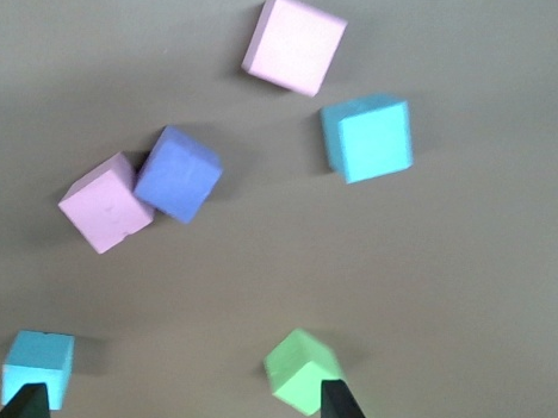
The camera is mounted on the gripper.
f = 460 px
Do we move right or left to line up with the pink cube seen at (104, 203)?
left
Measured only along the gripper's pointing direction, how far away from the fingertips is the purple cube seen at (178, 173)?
25.5 cm
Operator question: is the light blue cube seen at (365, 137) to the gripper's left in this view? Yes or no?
no
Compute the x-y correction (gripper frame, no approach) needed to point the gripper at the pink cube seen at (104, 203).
left: 8.8 cm; up: 4.4 cm
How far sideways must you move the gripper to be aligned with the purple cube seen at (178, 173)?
left: 2.1 cm
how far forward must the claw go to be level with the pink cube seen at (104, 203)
25.8 cm
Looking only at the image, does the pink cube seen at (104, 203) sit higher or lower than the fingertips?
higher
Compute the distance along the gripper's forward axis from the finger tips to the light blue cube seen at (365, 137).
25.3 cm
